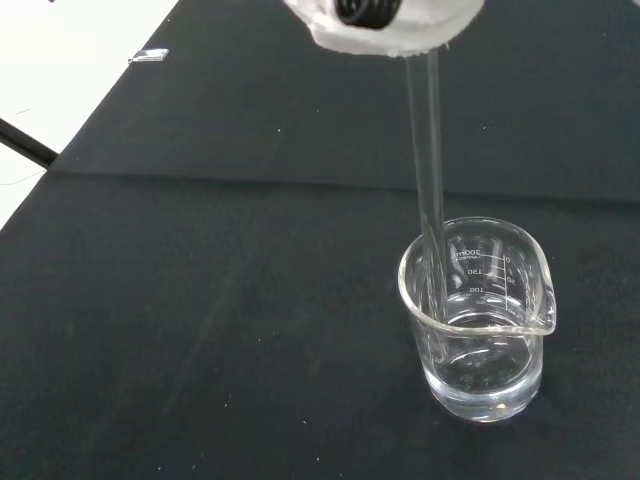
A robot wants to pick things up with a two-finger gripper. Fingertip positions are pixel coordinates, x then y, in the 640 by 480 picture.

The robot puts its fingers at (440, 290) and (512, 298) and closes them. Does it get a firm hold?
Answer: No

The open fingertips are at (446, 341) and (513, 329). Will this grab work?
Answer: No

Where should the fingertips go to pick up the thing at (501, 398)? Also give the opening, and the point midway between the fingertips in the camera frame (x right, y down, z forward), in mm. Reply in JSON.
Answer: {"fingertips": [[386, 311], [571, 299]], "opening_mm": 90, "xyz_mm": [76, 32, 307]}

